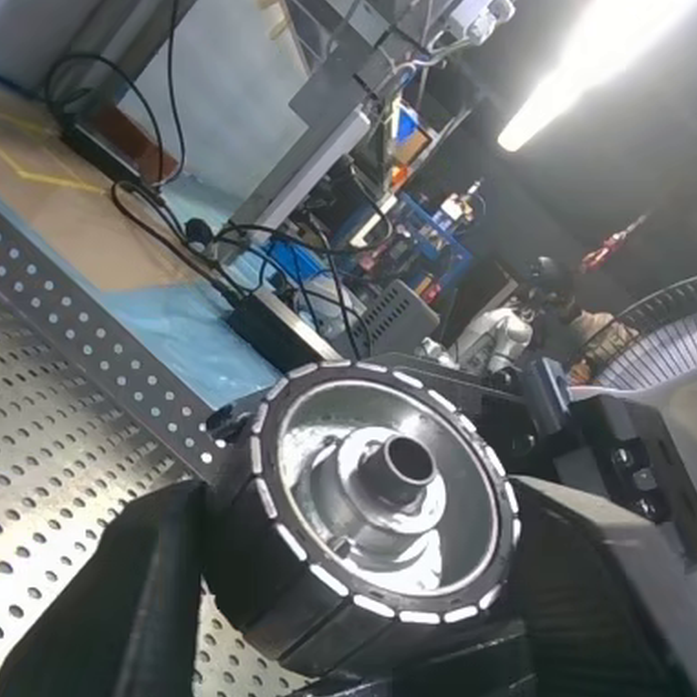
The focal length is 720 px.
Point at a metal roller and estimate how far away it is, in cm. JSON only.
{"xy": [367, 511], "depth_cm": 9.1}
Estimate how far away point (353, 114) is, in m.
0.966
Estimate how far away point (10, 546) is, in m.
0.284
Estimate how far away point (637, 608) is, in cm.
7.1
